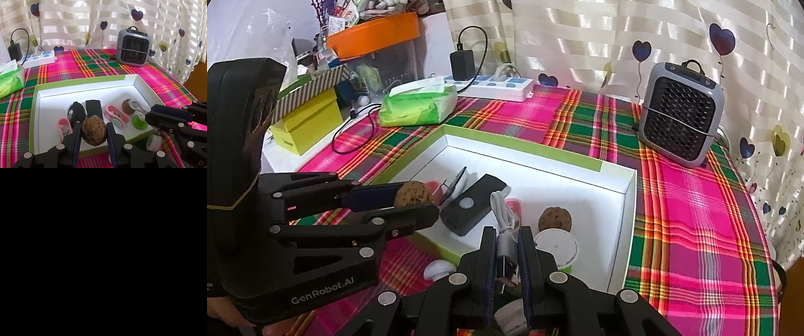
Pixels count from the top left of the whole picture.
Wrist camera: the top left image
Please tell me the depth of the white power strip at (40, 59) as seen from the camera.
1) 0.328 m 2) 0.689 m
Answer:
1
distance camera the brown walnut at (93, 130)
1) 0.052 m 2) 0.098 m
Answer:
2
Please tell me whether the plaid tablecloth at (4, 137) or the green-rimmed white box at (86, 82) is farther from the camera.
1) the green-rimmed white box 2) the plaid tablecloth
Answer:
1
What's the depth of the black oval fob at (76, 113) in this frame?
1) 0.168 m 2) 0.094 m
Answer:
1
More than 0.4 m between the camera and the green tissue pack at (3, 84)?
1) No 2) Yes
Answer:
1
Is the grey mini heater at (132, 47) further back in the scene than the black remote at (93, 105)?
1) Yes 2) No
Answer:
1
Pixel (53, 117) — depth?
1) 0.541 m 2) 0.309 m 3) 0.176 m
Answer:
3
